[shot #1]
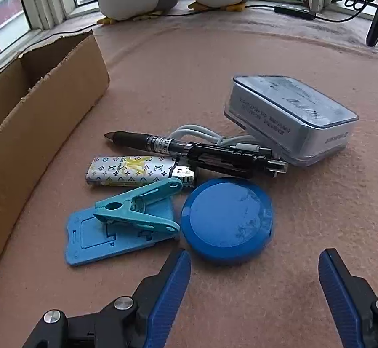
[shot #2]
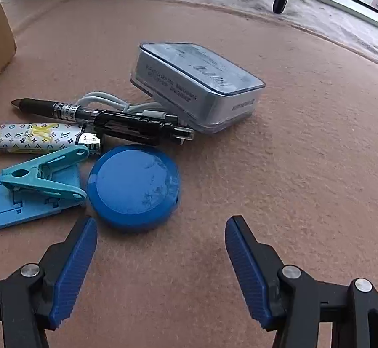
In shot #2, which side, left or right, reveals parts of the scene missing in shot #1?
right

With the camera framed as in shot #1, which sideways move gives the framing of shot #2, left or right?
right

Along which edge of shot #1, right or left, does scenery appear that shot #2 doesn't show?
left

